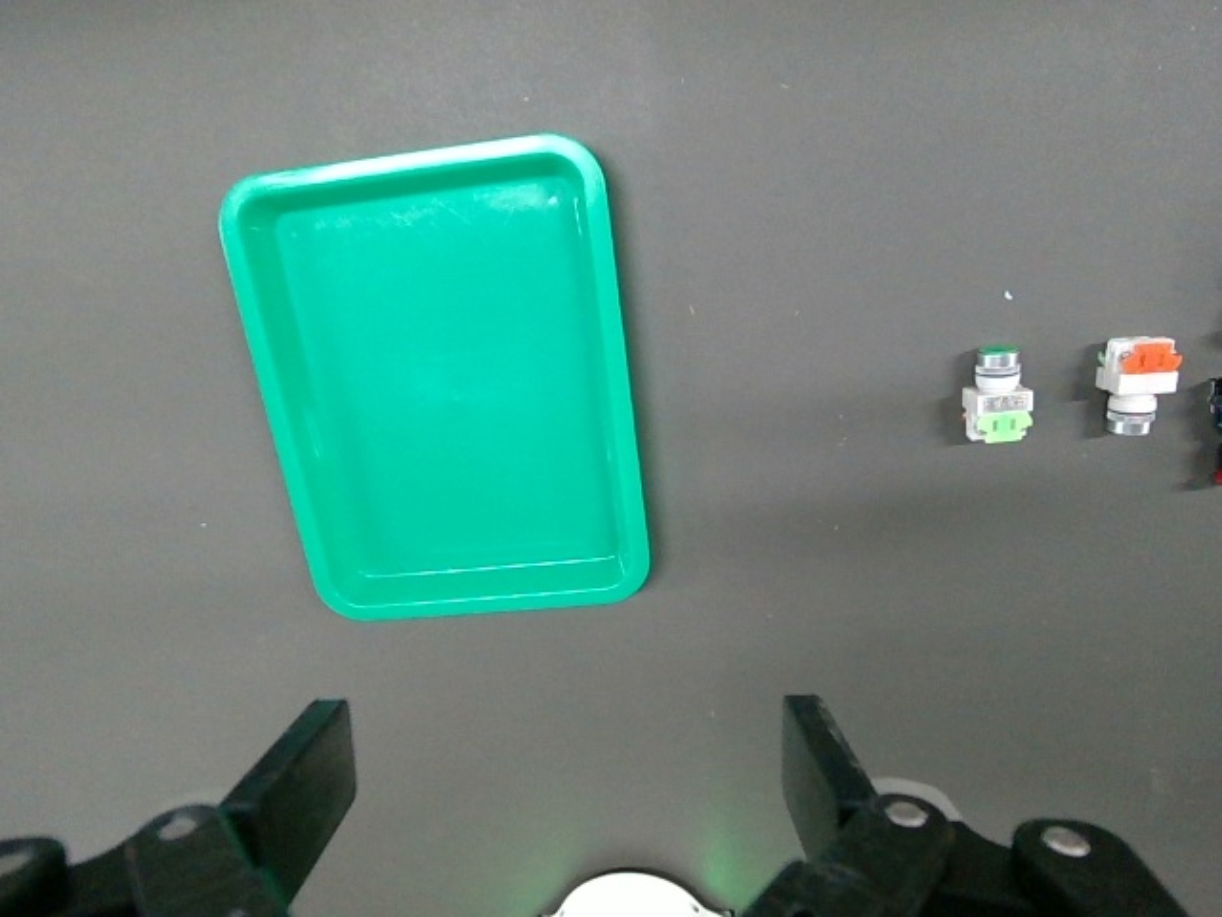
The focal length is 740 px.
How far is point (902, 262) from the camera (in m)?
0.50
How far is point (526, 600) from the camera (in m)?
0.57
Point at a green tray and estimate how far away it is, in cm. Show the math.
Position in the image: (430, 297)
Endpoints: (406, 155), (461, 612)
Size in the image = sqrt((461 - 406)^2 + (612 - 155)^2) = 460 px
Actual size ≈ 33.0 cm
Depth = focal length * actual size / size in the image = 740 * 33.0 / 460 = 53.1 cm
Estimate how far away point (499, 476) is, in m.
0.56
